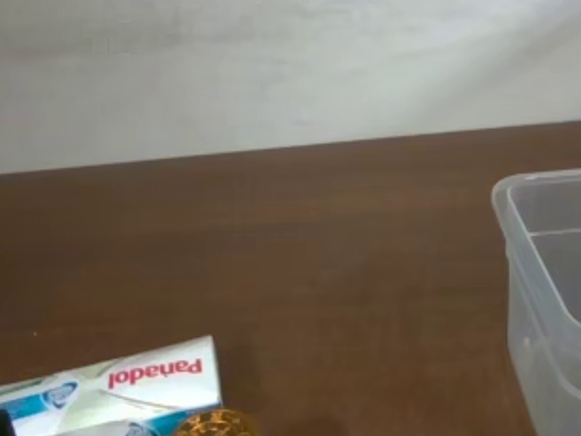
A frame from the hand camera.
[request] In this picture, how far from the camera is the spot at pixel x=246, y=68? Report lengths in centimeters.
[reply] Approximately 60.0 centimeters.
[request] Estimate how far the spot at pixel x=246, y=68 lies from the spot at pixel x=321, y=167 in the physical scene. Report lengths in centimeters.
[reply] Somewhere around 12.2 centimeters.
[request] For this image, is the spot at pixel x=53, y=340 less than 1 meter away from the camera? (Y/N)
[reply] Y
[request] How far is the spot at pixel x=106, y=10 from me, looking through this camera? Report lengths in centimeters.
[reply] That's 58.1 centimeters.
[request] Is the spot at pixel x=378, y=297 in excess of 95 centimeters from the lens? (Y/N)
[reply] N
